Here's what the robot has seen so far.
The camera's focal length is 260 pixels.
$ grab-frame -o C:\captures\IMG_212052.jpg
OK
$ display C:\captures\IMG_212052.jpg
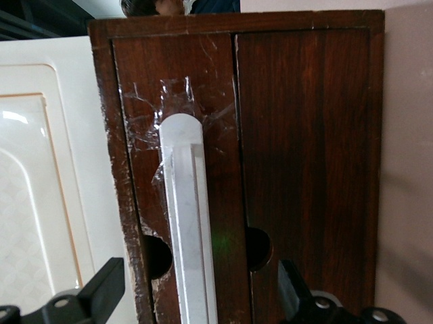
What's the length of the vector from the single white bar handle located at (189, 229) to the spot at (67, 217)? approx. 104 mm
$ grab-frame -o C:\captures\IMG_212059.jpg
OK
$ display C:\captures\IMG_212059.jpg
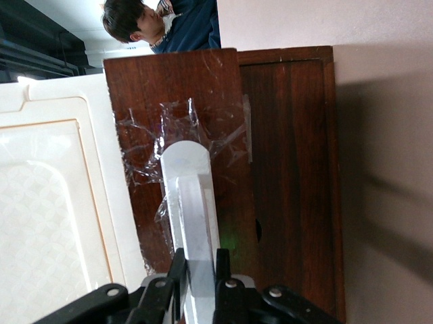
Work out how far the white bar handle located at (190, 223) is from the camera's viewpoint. approx. 140 mm
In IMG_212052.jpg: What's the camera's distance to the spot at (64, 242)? approx. 207 mm
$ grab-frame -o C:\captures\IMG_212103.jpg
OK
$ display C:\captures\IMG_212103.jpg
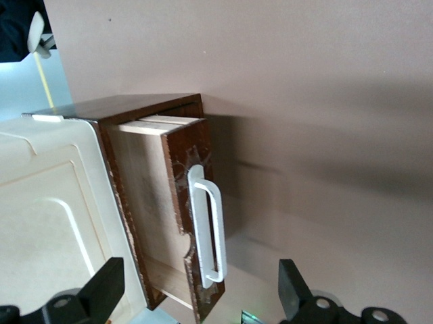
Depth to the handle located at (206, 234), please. approx. 380 mm
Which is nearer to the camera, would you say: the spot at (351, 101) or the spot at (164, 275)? the spot at (351, 101)
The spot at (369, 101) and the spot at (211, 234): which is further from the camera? the spot at (211, 234)
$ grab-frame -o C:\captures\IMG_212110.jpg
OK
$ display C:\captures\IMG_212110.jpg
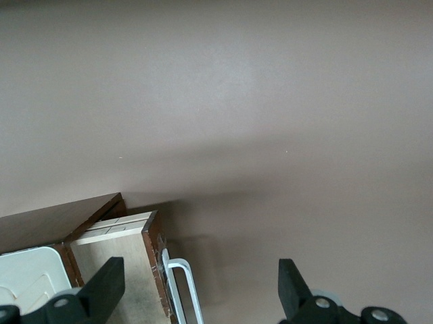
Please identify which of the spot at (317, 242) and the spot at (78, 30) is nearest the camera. the spot at (78, 30)
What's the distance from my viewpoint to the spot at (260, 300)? approx. 606 mm
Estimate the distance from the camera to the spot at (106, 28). approx. 465 mm
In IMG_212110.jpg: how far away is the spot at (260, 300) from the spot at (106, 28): approx. 647 mm
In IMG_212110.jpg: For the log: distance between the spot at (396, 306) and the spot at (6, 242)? approx. 793 mm
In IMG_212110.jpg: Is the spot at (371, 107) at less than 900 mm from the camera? yes
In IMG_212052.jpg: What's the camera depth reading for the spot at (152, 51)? approx. 176 mm
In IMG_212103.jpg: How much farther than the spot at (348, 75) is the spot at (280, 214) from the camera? approx. 158 mm
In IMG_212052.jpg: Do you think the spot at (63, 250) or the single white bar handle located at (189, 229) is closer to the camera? the single white bar handle located at (189, 229)
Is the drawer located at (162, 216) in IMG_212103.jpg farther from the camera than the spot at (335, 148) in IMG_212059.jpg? yes
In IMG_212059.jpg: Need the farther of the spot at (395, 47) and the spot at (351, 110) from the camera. the spot at (351, 110)
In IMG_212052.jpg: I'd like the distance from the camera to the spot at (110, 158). approx. 189 mm
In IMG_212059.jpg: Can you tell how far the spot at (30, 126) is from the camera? approx. 230 mm
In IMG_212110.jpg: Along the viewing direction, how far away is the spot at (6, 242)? approx. 380 mm
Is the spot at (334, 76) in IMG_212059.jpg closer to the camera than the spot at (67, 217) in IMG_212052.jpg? no
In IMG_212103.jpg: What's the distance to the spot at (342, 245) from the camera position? approx. 433 mm
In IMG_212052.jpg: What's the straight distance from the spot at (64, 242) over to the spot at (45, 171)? approx. 58 mm
